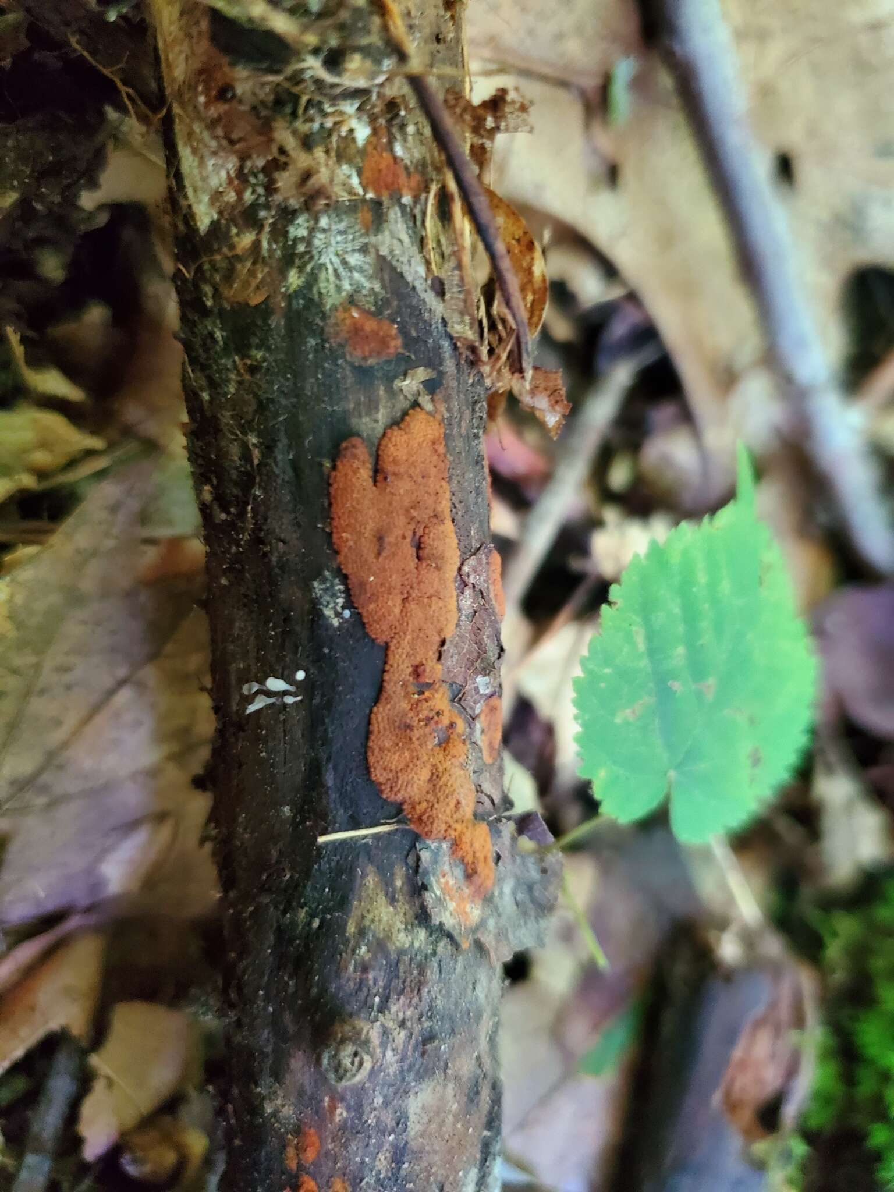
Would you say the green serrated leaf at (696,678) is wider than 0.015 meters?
yes

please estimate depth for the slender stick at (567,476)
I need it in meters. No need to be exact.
0.18 meters

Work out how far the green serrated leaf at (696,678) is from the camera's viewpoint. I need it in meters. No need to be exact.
0.15 meters

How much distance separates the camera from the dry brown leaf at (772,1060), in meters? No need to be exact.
0.17 meters

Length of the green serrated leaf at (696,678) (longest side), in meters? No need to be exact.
0.06 meters

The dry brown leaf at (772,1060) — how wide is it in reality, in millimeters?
12 millimeters

